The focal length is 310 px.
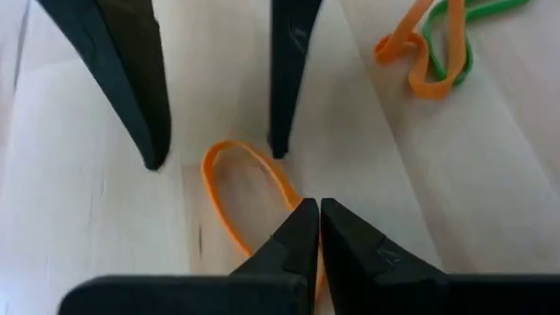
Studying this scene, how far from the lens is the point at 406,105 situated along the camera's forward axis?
0.407ft

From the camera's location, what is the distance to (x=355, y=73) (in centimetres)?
13.4

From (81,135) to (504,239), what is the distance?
179 mm

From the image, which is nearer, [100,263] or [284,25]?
[284,25]

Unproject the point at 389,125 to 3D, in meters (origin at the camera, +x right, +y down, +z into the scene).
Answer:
(0.044, -0.013, 0.122)

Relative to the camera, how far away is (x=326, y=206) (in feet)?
0.32

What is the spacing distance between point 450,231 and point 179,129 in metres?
0.12

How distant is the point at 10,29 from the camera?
0.606 ft

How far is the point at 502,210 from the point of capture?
0.339 feet

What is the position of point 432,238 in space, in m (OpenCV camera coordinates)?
(0.053, 0.028, 0.104)

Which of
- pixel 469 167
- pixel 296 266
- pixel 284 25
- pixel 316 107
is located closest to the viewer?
pixel 296 266

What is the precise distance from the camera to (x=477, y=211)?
105 millimetres

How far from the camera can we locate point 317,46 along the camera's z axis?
0.469 ft

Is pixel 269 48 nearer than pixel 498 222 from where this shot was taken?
No

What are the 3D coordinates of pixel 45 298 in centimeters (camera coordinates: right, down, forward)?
(-9.0, 5.4, 12.0)

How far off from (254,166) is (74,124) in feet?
0.31

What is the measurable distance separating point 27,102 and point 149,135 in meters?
0.11

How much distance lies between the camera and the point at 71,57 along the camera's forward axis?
168 millimetres

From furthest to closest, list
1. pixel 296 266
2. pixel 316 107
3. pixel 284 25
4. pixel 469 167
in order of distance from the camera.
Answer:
pixel 316 107, pixel 469 167, pixel 284 25, pixel 296 266

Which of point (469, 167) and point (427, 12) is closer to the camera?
point (469, 167)

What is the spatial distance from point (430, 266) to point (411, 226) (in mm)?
49

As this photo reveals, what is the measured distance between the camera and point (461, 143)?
0.376 feet

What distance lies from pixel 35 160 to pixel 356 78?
0.498ft
